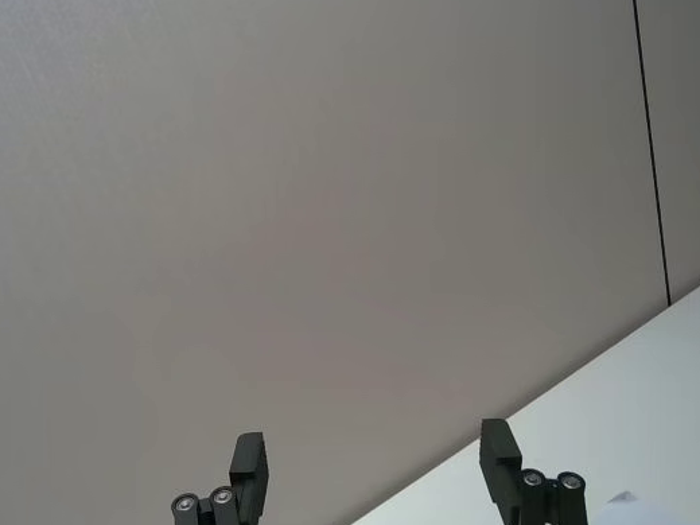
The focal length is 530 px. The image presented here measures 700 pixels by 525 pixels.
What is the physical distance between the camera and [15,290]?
273mm

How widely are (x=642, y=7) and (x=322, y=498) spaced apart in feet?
1.63

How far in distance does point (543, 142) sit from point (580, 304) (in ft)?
0.51

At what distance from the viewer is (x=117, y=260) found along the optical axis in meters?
0.29

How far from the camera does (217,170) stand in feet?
1.03

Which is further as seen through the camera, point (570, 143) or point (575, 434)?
point (570, 143)

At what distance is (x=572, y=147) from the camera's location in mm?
453

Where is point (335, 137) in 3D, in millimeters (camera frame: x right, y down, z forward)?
(-9, -81, 348)

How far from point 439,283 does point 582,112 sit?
201 mm

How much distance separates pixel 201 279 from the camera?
31.8 centimetres

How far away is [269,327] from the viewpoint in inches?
13.49

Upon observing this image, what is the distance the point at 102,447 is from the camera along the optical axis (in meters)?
0.30

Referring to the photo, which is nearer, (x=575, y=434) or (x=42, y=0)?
(x=42, y=0)

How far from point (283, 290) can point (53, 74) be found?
0.573 feet

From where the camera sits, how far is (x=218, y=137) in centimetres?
31.2

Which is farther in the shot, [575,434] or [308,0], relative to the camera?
[575,434]

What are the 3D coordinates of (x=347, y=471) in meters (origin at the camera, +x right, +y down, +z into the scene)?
(-0.002, 0.153, 0.385)

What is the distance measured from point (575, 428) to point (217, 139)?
34.0 cm

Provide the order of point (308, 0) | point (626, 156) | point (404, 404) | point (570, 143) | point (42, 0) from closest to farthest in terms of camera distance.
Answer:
point (42, 0) < point (308, 0) < point (404, 404) < point (570, 143) < point (626, 156)

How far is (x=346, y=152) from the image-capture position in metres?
0.35

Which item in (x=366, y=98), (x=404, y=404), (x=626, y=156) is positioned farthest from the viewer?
(x=626, y=156)

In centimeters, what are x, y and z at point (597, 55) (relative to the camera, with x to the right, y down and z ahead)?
(21.1, -17.7, 45.3)

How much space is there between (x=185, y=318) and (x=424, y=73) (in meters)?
0.23
